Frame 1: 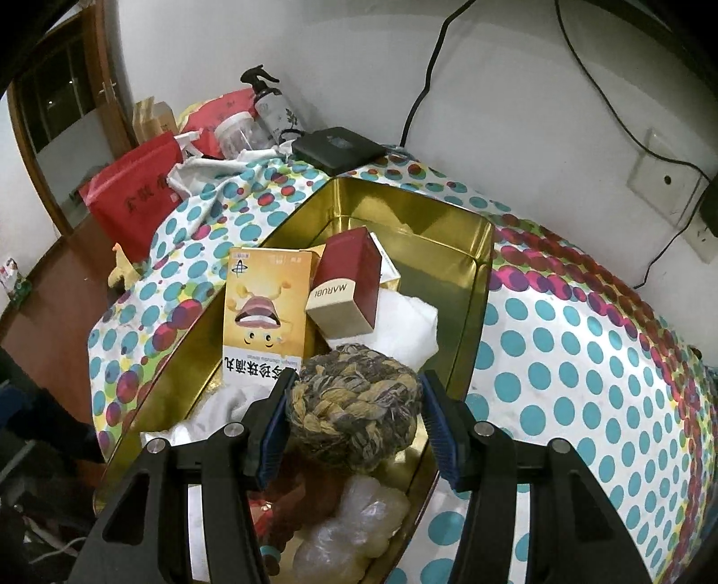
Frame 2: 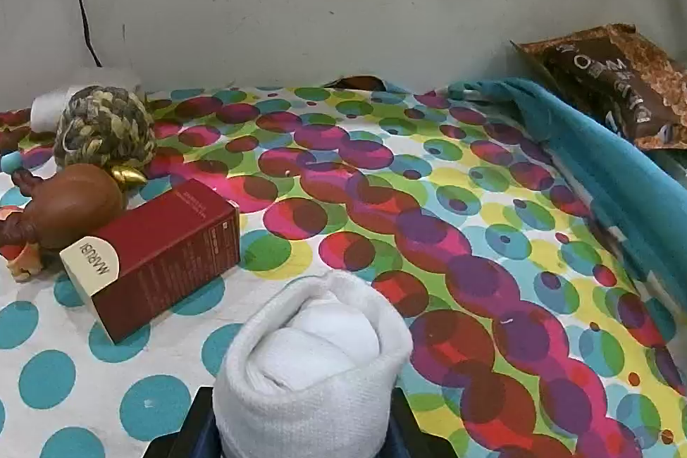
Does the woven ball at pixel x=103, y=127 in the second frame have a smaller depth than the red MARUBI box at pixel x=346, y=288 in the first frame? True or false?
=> False.
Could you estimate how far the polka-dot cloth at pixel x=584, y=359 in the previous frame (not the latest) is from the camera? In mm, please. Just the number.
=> 184
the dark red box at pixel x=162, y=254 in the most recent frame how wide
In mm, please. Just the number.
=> 38
